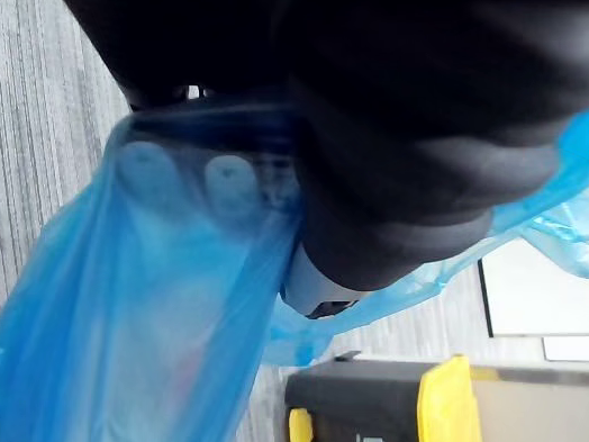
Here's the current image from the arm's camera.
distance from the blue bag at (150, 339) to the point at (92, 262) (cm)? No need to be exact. 3
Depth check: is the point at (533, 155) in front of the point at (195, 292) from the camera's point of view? yes
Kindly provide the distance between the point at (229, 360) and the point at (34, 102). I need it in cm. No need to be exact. 71
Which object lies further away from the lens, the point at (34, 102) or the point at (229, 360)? point at (34, 102)
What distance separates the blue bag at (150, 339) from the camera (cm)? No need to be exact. 10
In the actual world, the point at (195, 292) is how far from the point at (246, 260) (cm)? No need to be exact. 2
